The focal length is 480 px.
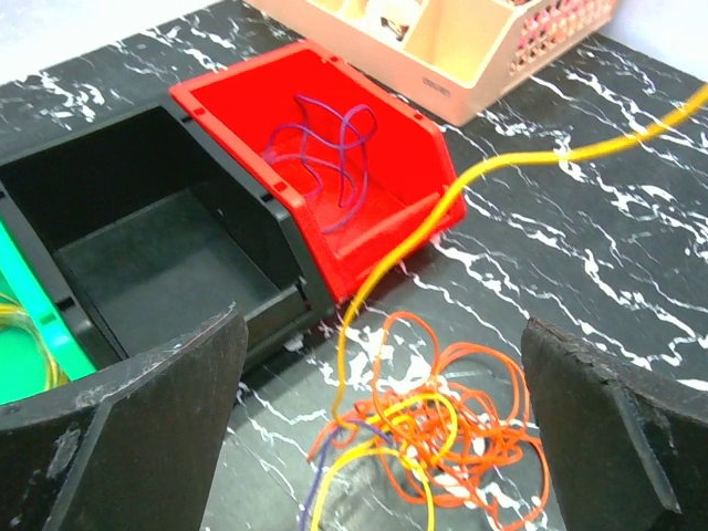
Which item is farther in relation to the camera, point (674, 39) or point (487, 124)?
point (674, 39)

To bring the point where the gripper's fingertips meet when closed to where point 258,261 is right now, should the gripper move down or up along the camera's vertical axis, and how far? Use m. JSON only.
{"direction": "up", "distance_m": 0.022}

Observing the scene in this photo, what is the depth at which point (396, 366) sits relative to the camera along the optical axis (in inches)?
11.79

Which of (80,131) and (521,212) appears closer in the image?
(80,131)

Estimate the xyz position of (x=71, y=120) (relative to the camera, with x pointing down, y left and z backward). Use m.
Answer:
(-0.126, 0.245, -0.431)

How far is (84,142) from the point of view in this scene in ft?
1.01

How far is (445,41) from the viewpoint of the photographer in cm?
46.7

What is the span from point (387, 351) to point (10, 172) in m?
0.25

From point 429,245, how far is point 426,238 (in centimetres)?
2.4

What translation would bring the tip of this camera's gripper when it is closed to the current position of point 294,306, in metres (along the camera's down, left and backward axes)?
(0.005, 0.042, -0.132)

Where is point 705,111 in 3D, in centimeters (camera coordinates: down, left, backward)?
(-16.2, -36.7, -47.2)

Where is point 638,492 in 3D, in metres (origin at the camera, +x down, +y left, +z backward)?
(0.038, -0.047, -0.075)

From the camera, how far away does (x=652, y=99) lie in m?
0.48

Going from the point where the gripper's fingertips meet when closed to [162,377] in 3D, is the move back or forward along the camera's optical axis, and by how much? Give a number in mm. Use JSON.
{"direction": "back", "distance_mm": 51}

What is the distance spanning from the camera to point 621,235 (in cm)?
36.8

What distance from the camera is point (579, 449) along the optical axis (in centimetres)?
10.0

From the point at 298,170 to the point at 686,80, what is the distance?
0.45 metres

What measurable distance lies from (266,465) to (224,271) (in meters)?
0.14

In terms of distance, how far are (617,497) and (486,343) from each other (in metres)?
0.23

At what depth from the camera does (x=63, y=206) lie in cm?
32.6

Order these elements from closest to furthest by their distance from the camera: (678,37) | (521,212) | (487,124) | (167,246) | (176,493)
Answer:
1. (176,493)
2. (167,246)
3. (521,212)
4. (487,124)
5. (678,37)

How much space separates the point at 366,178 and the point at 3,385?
10.52 inches

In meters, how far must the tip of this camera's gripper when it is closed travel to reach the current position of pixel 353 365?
0.16

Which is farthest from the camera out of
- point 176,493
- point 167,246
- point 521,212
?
point 521,212

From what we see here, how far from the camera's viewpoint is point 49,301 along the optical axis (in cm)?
23.1

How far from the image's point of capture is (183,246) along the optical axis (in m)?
0.35
